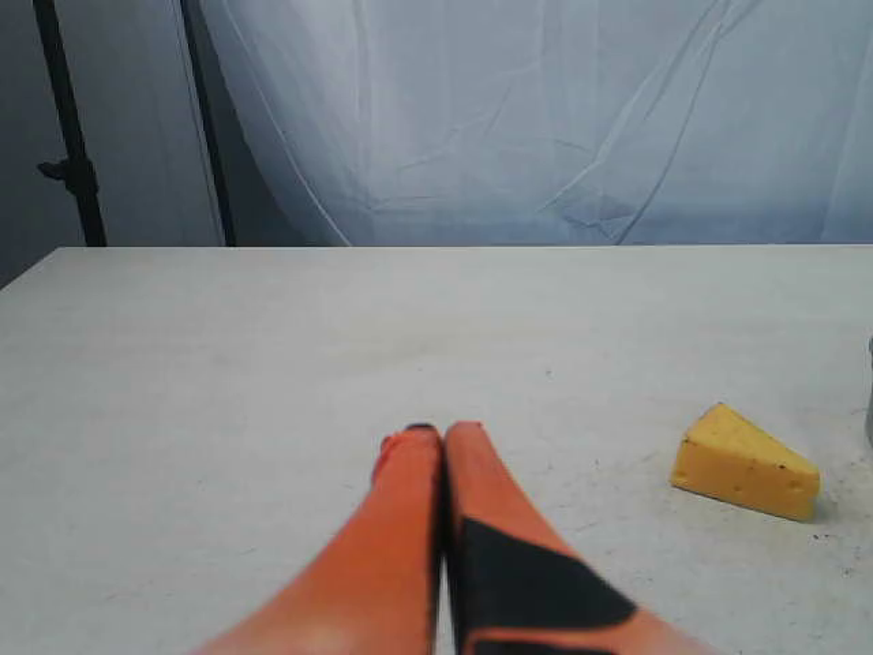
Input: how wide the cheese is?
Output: ~4.3 centimeters
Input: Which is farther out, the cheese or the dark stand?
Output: the dark stand
